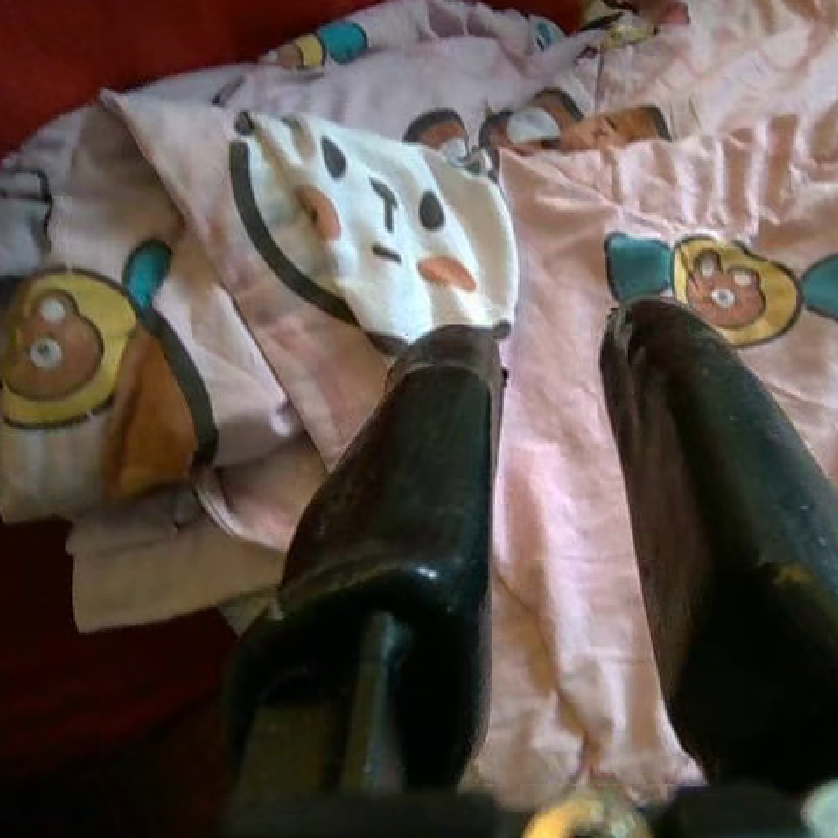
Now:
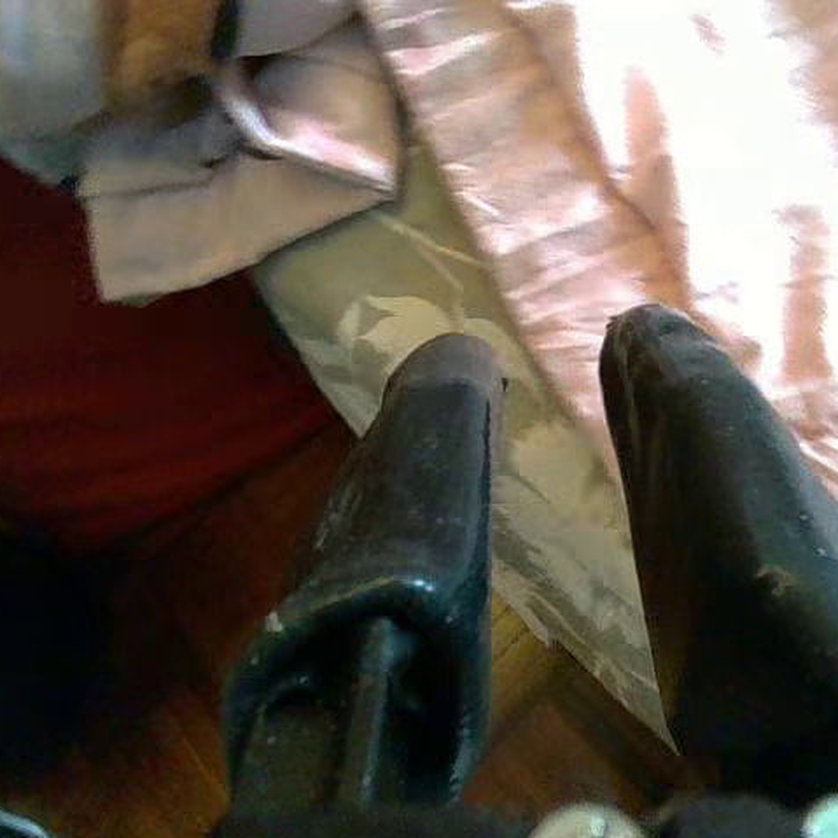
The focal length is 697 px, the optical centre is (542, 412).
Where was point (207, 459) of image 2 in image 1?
[144, 689]
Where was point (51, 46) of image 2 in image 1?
[64, 472]
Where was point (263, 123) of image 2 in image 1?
[229, 512]
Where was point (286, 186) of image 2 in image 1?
[244, 554]
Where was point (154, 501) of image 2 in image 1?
[86, 736]
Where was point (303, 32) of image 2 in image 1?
[262, 451]
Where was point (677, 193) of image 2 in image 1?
[544, 584]
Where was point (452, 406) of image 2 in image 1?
on the gripper
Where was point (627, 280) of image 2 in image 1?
[508, 654]
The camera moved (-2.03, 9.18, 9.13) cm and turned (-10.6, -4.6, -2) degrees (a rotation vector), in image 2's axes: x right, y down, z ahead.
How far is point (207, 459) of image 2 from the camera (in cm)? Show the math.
In image 1: (144, 689)
Lens distortion: small
With the camera's turn undone = (144, 689) rotated by (10.6, 4.6, 2) degrees = (226, 529)
Shift in y = 529 - 459 = 70 px
Pixels from centre = 529 - 412 = 117 px
Depth = (focal length * move down - pixels from centre * move ahead) / shift = (697 * 9.18 - 117 * 9.13) / 70 = (6398.46 - 1068.21) / 70 = 5330.25 / 70 = 76.1 cm
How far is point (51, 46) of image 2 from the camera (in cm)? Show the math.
In image 1: (64, 472)
Lens distortion: small
With the camera's turn undone = (64, 472) rotated by (10.6, 4.6, 2) degrees = (141, 328)
Shift in y = 328 - 46 = 282 px
Pixels from centre = 328 - 412 = -84 px
Depth = (focal length * move down - pixels from centre * move ahead) / shift = (697 * 9.18 - (-84) * 9.13) / 282 = (6398.46 - (-766.92)) / 282 = 7165.38 / 282 = 25.4 cm
